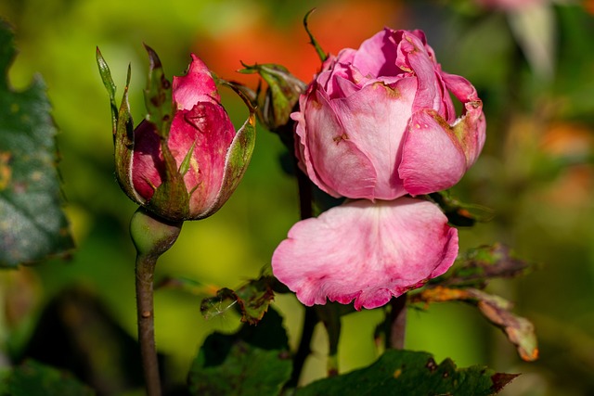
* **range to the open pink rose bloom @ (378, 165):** 357 mm.
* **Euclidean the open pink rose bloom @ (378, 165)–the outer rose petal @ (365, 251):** 26 mm.
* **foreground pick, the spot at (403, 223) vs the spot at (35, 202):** The spot at (403, 223).
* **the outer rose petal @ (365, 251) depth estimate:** 361 mm.
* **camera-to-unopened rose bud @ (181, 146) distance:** 328 mm.
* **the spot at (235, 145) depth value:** 335 mm.
